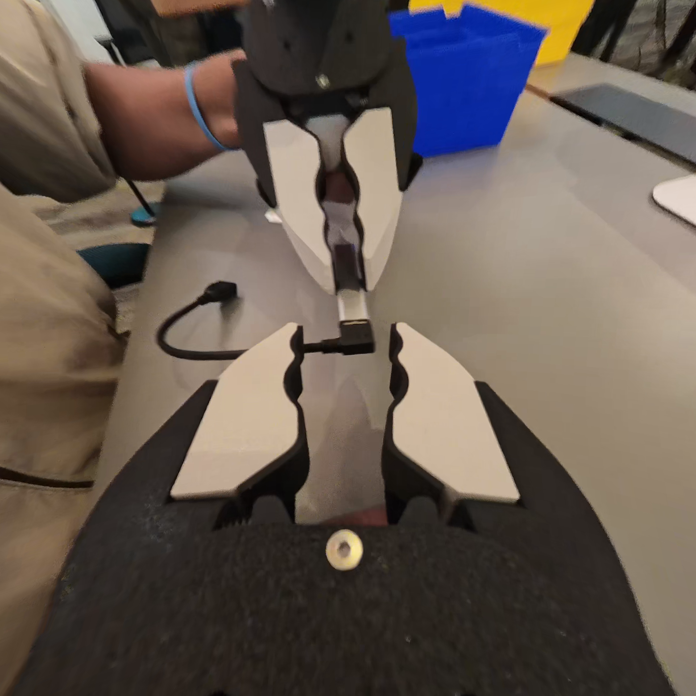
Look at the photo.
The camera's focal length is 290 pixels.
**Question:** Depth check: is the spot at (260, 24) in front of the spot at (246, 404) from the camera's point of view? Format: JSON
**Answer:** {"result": false}

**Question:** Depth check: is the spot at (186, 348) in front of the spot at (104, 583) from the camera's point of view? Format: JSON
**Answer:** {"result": false}

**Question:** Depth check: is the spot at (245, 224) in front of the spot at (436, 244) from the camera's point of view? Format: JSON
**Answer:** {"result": false}

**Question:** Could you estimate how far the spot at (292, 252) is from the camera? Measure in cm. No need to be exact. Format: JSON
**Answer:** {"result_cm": 29}

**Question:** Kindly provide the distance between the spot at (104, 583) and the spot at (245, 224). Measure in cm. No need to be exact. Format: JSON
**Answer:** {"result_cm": 34}

